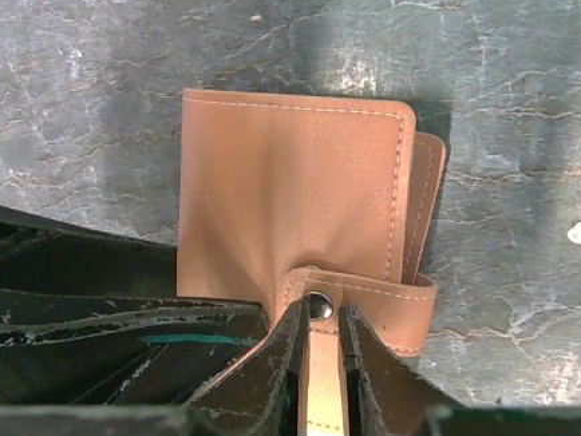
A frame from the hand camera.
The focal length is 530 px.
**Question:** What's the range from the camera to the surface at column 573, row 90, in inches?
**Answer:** 5.2 in

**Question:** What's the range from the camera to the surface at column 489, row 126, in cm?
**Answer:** 14.1 cm

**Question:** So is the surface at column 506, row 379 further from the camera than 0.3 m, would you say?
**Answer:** no

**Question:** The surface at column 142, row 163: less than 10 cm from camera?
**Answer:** no

